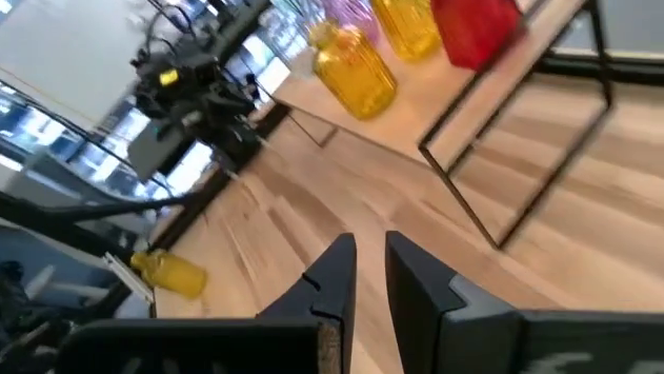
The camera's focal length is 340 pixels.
In this picture, how far from the camera is pixel column 339, row 230?
(A) 25.3 cm
(B) 51.2 cm
(C) 12.5 cm
(D) 103.7 cm
(B)
Pixel column 25, row 45 or pixel column 544, row 154: which one is nearer the camera?
(A) pixel column 25, row 45
(B) pixel column 544, row 154
(B)
How much distance separates the camera from pixel column 199, row 104?
(A) 286.4 cm
(B) 27.2 cm
(C) 130.6 cm
(D) 59.6 cm
(D)
Say the depth of pixel column 40, row 194.
(A) 230.9 cm
(B) 102.6 cm
(C) 153.9 cm
(C)
I'd like the distance from the camera to pixel column 417, row 71.
(A) 55.0 cm
(B) 35.6 cm
(B)
